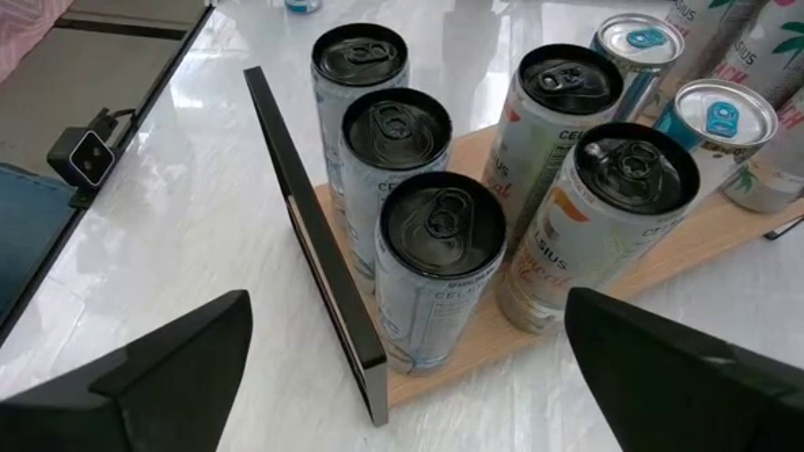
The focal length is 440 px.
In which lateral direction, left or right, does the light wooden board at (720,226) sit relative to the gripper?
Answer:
Right, I think.
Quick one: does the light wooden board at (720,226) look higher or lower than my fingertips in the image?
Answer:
In the image, the light wooden board at (720,226) appears higher than the fingertips.
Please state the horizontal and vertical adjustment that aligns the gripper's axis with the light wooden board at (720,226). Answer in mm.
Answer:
Go 280 mm right and 56 mm down.
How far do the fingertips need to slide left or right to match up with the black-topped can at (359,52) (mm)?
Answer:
It's 16 mm left.
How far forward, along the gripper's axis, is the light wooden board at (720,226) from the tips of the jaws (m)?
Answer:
Roughly 0.248 m ahead of the tips.
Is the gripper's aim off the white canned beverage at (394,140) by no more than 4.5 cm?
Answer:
Yes.
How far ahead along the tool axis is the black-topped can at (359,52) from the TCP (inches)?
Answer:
Approx. 6.8 in.
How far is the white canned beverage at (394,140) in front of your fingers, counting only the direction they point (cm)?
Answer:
Approximately 12.4 cm.
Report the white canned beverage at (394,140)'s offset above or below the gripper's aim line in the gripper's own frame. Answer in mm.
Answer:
Move 28 mm up.
